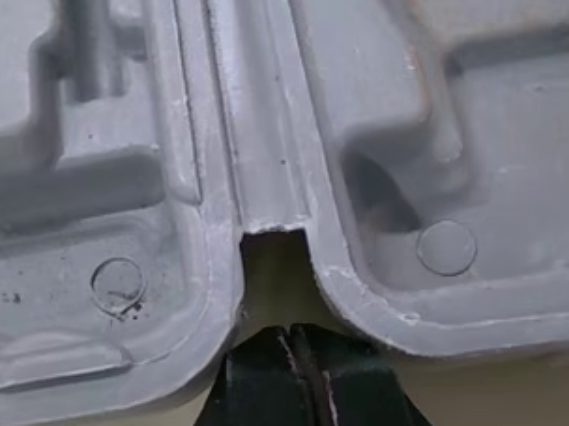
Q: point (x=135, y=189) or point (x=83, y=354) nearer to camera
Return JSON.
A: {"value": "point (x=83, y=354)"}
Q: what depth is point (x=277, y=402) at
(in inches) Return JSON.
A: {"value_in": 2.9}
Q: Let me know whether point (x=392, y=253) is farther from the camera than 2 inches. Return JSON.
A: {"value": true}
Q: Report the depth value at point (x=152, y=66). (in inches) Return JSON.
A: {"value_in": 4.0}
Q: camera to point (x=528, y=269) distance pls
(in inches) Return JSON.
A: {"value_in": 3.9}
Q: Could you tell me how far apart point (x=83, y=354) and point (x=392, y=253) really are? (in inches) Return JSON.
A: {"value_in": 1.6}
